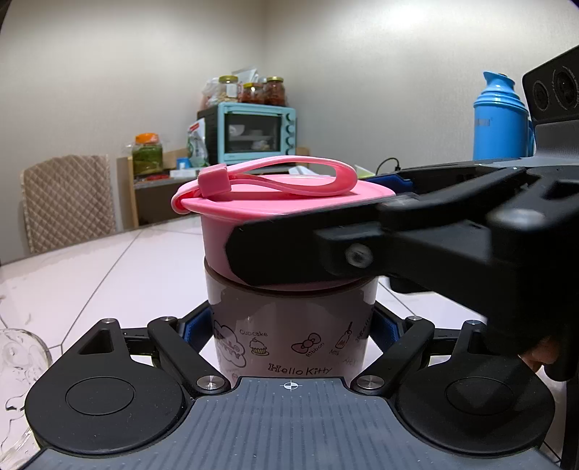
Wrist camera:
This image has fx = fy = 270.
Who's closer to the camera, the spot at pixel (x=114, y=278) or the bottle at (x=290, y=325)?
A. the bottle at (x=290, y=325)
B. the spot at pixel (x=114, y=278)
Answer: A. the bottle at (x=290, y=325)
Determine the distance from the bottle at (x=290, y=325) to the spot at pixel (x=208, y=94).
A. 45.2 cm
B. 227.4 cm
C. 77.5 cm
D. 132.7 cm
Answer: D. 132.7 cm
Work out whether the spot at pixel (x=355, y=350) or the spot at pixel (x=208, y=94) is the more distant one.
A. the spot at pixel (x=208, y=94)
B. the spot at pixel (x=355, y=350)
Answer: A. the spot at pixel (x=208, y=94)
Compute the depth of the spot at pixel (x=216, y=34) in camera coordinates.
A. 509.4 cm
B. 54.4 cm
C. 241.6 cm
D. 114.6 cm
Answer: D. 114.6 cm
